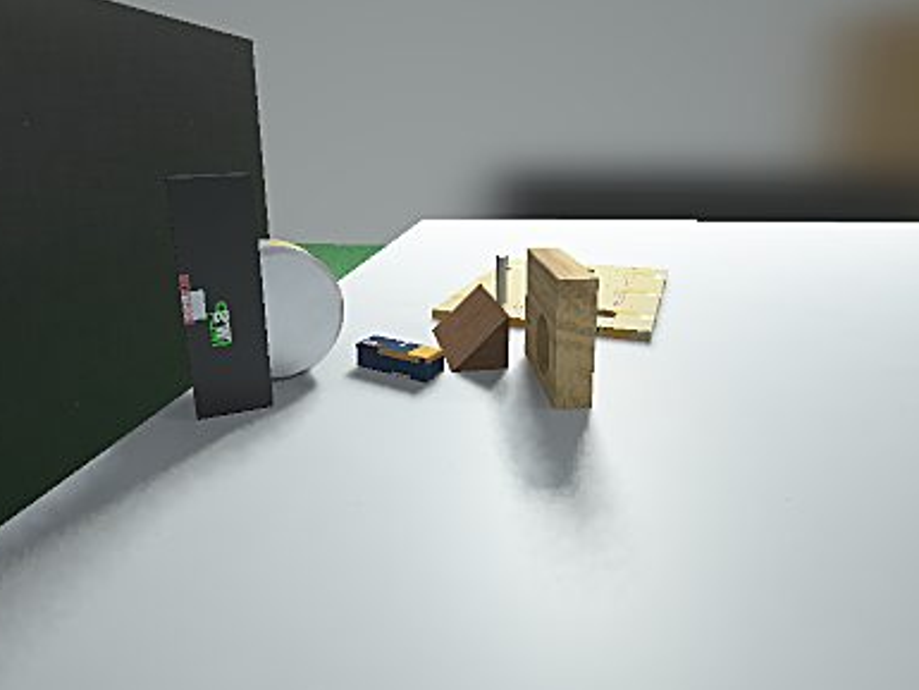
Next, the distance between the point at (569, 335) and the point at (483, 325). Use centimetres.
8.9
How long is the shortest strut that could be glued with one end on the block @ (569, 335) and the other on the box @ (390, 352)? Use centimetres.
5.7
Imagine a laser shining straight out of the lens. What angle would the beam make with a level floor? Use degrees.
20
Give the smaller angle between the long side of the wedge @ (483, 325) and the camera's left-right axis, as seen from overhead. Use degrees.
80
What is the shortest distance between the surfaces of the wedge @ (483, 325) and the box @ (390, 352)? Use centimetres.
0.5
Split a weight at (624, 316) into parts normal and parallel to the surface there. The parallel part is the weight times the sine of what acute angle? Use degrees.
2
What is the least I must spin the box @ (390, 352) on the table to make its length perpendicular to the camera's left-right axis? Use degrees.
58
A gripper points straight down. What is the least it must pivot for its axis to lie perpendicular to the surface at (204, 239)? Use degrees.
90
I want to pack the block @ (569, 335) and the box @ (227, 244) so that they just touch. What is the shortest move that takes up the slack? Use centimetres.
15.6
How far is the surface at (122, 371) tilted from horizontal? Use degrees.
90
